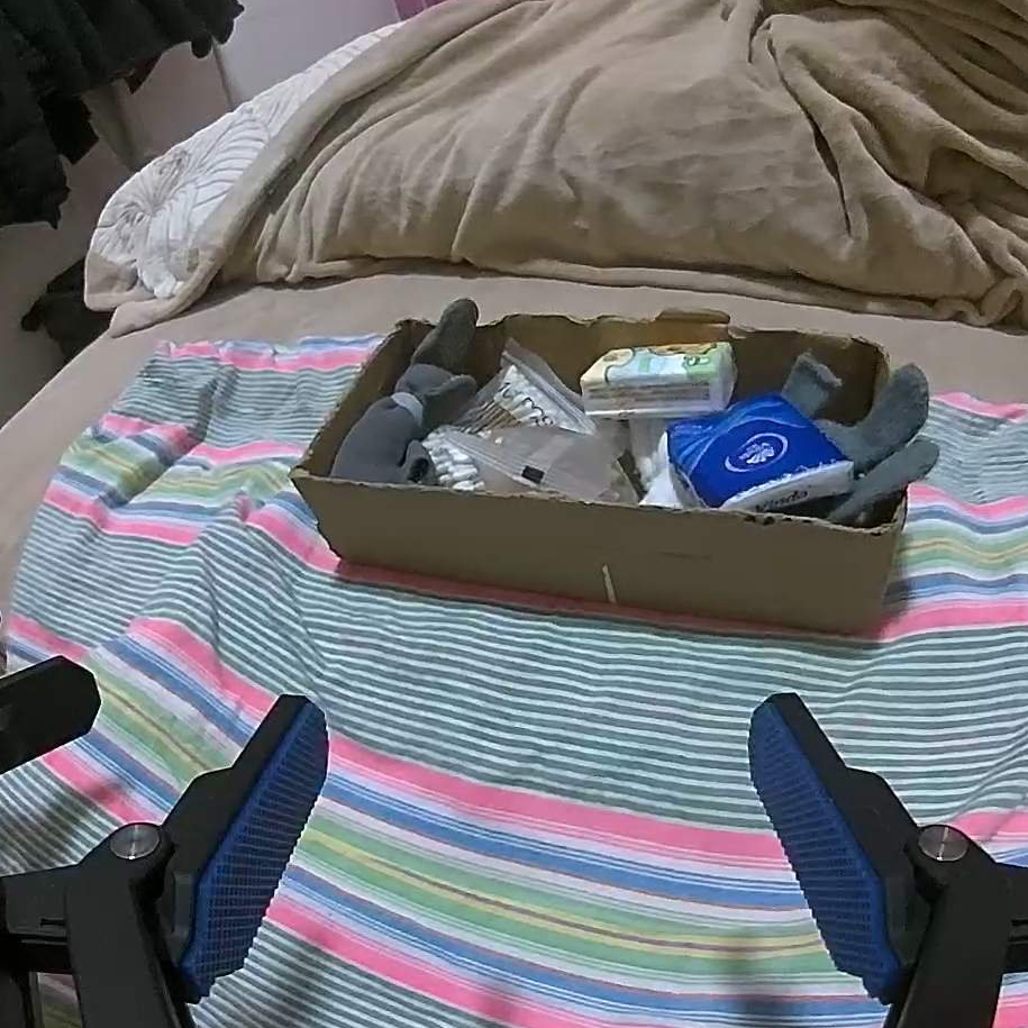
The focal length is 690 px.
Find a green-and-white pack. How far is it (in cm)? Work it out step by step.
Location: (662, 378)
Edge pixels: (581, 386), (735, 376)
Apparent span = sqrt((735 - 581)^2 + (386 - 376)^2) = 154 px
Physical span: about 6.8 cm
Depth = focal length * physical span / apparent span = 690 * 6.8 / 154 = 30.5 cm
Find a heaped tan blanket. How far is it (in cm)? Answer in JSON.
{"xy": [774, 119], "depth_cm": 44.0}
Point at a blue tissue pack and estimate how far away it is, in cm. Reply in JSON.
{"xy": [757, 456], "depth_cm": 24.1}
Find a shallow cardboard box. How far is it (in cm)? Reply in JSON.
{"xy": [606, 557], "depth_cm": 26.8}
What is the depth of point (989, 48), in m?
0.336
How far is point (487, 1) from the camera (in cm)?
66.2
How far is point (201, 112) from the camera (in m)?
1.589
